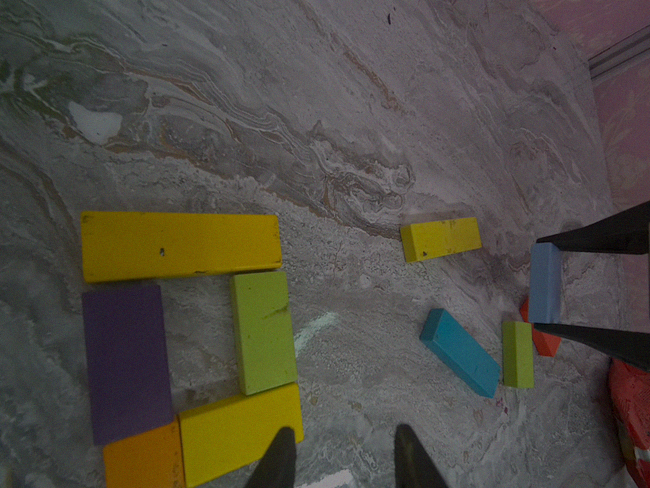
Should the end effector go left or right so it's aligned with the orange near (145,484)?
left

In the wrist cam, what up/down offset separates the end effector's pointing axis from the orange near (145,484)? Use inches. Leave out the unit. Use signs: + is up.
-2

